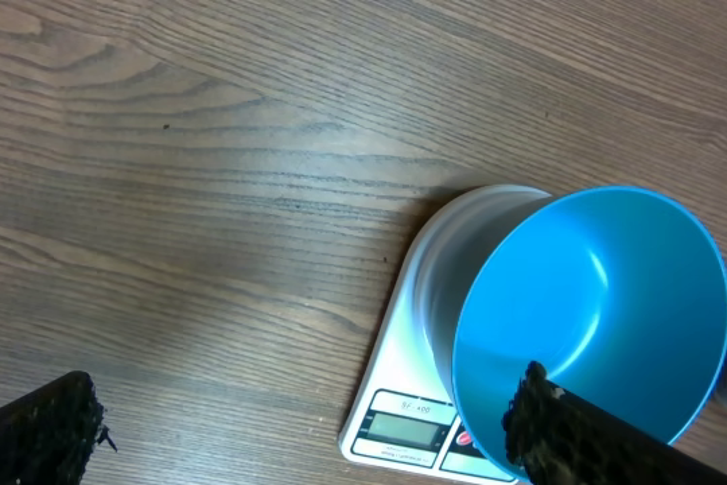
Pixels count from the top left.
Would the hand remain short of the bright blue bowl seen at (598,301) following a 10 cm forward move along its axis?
yes
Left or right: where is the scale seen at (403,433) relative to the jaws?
right
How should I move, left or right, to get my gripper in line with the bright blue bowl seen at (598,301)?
right
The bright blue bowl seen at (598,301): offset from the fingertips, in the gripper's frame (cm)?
19.3 cm to the right, 9.2 cm down, 17.6 cm forward
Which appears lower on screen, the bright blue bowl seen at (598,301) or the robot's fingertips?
the robot's fingertips
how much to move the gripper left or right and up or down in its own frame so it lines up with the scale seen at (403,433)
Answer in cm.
6.5 cm to the right, 18.6 cm down
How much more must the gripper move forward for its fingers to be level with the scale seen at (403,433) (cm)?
14.9 cm
